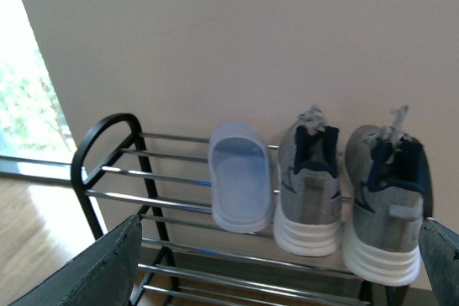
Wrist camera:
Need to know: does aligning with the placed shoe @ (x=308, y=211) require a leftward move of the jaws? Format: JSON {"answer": false}
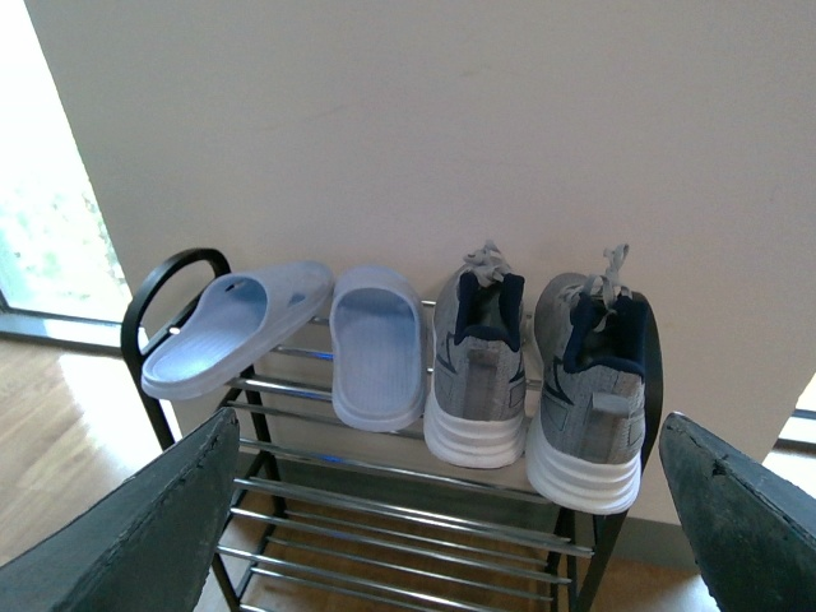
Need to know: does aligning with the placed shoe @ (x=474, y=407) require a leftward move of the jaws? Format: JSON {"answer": false}
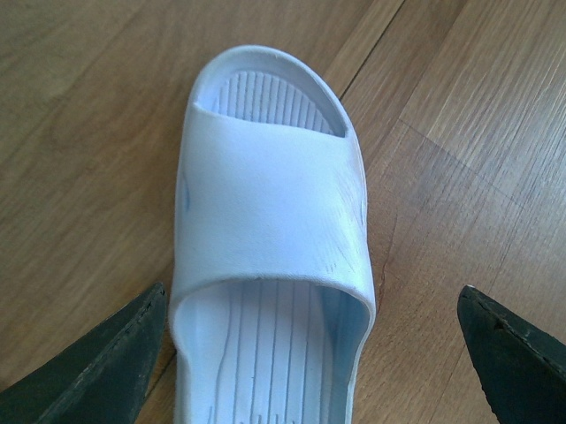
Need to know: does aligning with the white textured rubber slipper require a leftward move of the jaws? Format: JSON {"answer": true}
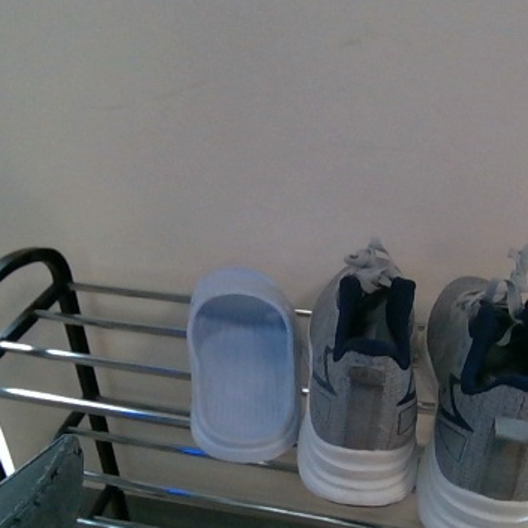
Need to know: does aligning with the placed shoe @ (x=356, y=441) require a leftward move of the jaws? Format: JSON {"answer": false}
